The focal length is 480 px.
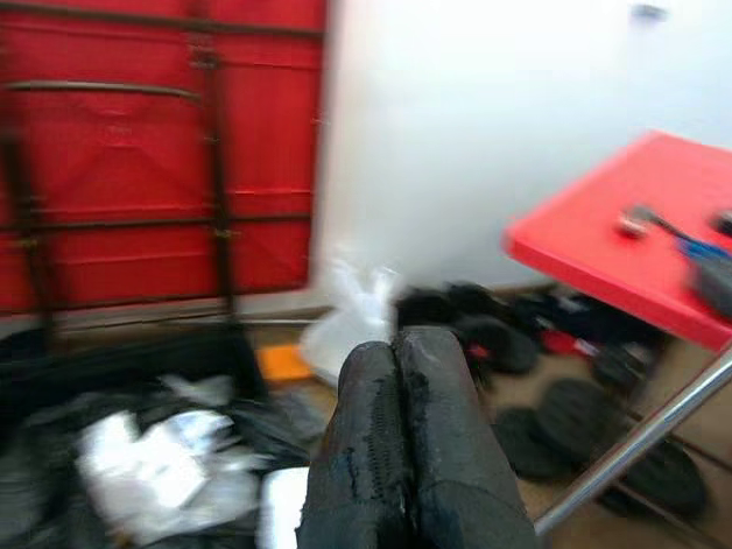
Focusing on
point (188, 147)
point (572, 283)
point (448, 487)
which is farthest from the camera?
point (188, 147)

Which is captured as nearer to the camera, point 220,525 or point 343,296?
point 220,525

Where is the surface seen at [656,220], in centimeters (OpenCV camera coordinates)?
(43.0, -7.9, 69.0)

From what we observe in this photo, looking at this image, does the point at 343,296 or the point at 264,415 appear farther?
the point at 343,296

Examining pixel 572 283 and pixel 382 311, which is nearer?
pixel 572 283

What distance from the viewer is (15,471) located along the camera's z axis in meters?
0.750

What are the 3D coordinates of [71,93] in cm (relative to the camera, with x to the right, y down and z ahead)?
(-54.6, -33.5, 87.6)

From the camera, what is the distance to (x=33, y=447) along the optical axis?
31.18 inches

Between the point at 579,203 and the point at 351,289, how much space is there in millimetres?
648

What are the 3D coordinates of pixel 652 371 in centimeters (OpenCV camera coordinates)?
(58.5, 19.8, 95.4)

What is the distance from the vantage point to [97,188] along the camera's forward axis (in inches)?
38.49

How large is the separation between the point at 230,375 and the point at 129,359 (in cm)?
19.8

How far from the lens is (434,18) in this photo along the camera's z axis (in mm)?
1104

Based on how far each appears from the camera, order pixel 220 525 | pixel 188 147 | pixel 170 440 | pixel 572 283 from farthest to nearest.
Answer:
1. pixel 188 147
2. pixel 170 440
3. pixel 220 525
4. pixel 572 283

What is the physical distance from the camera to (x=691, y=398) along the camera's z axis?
1.572 ft

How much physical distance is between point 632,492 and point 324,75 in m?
1.088

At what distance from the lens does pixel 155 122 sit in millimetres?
946

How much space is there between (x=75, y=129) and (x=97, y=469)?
24.83 inches

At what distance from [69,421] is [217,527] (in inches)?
13.55

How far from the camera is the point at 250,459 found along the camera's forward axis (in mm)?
869

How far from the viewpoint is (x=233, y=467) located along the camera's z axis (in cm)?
85.7

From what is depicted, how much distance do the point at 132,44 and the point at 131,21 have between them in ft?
0.126

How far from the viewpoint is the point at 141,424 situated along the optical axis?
35.22 inches
